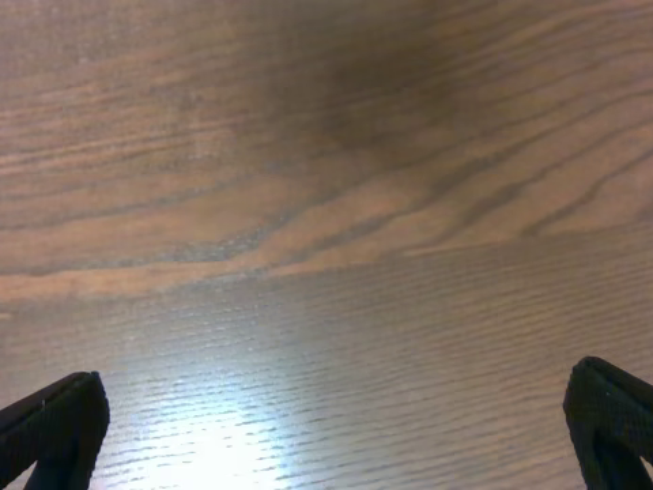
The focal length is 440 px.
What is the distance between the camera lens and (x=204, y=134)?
239 millimetres

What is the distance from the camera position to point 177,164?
23.9cm

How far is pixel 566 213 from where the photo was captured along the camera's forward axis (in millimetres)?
243

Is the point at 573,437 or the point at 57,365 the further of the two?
the point at 57,365

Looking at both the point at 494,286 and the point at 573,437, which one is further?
the point at 494,286

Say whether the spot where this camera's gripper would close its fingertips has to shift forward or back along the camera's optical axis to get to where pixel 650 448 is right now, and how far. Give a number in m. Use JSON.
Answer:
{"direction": "back", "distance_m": 0.028}

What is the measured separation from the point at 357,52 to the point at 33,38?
0.18m

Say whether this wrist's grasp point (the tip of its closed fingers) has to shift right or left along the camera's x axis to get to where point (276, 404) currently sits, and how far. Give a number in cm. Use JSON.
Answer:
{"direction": "left", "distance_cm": 2.5}

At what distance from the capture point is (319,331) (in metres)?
0.24

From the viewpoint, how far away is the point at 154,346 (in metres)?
0.24

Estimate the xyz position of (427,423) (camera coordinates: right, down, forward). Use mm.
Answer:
(55, 97, 240)

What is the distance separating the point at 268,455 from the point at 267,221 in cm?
12.7

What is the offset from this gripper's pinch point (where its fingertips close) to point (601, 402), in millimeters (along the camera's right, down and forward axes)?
(51, -6, -16)

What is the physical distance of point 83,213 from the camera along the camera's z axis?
0.24m

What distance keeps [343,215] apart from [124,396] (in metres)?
0.15

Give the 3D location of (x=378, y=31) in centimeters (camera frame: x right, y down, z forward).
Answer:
(2.9, -11.7, 24.2)

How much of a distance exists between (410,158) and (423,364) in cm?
11.2

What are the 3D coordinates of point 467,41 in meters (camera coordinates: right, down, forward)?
(0.078, -0.112, 0.243)

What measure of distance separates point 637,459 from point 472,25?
0.23m

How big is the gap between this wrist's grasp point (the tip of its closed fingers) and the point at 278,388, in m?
0.15

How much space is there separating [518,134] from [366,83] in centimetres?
8.8

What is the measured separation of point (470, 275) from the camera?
0.24m

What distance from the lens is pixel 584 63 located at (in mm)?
245

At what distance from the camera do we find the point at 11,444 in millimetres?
68
